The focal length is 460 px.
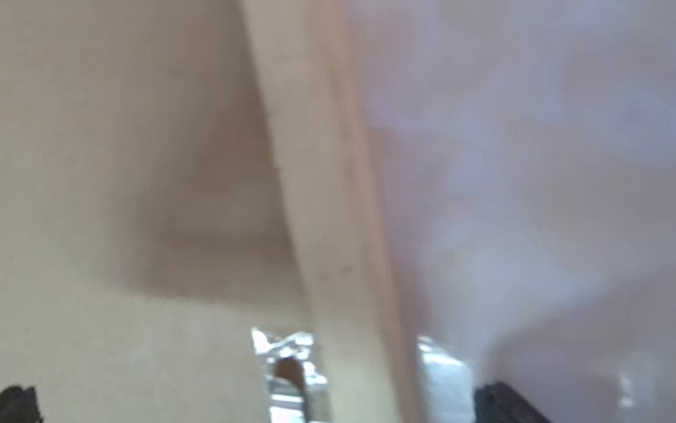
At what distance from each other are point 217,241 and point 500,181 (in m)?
0.065

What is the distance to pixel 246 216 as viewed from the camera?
112 mm

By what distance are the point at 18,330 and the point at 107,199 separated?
0.206ft

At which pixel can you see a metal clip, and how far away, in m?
(293, 393), 0.125 m

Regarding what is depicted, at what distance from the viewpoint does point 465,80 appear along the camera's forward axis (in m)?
0.093

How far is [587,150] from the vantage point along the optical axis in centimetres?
9.3

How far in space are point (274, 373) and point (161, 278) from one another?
0.038 meters

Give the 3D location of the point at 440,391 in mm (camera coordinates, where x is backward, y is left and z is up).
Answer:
(-117, -21, -37)

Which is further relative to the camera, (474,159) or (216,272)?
(216,272)

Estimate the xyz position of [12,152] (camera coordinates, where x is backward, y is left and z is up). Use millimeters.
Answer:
(-120, 95, 16)

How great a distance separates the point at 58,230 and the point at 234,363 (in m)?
0.063

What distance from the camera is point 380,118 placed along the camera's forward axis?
98 millimetres

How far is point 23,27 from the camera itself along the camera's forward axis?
0.106 metres

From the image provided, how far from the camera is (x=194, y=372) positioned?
0.429 feet

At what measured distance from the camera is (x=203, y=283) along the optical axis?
0.395ft

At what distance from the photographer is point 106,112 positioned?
0.110m

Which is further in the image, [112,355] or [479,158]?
[112,355]
